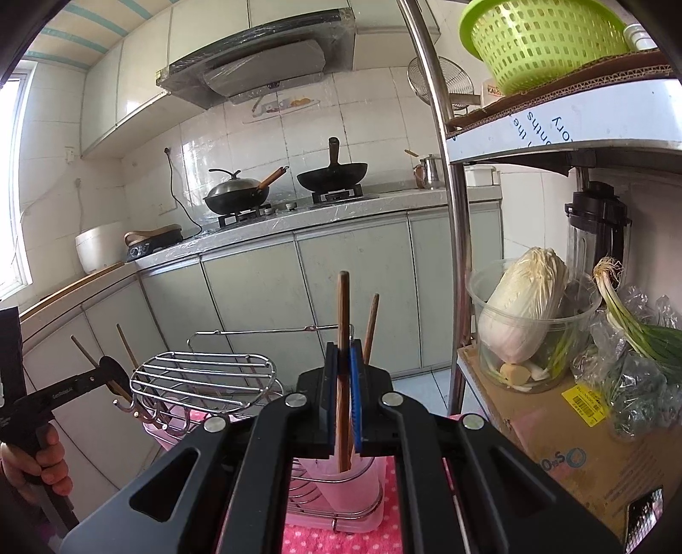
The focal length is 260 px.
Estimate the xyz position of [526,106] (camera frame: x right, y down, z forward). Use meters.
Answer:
(0.166, -0.157, 0.152)

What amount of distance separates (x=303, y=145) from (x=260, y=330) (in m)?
0.98

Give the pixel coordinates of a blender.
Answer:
[597,230]

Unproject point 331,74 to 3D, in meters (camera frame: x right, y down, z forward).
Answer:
(-0.060, -1.162, 1.138)

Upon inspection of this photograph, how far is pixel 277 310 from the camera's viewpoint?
3.210 ft

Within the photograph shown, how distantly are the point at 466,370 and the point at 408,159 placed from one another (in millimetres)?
1210

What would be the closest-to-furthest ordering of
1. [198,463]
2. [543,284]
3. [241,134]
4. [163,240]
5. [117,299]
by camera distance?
[198,463] → [543,284] → [117,299] → [163,240] → [241,134]

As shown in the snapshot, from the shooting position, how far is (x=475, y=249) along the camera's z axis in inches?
35.12

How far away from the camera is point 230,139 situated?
1260 mm

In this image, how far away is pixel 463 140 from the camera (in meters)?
0.30

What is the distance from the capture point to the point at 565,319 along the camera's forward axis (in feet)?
0.89

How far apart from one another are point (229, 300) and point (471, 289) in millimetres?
878

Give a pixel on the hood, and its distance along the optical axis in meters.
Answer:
(260, 64), 0.884 meters

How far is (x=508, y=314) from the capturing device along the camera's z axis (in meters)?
0.31

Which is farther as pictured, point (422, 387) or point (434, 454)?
point (422, 387)

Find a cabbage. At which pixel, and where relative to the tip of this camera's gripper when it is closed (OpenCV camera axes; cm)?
(524, 307), offset (25.7, 0.1, 17.7)

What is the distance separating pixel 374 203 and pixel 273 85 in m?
1.01

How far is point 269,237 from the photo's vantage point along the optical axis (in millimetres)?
888

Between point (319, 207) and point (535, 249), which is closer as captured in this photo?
point (535, 249)

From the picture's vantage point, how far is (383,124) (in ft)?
4.07

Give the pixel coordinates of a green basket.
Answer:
(541, 38)
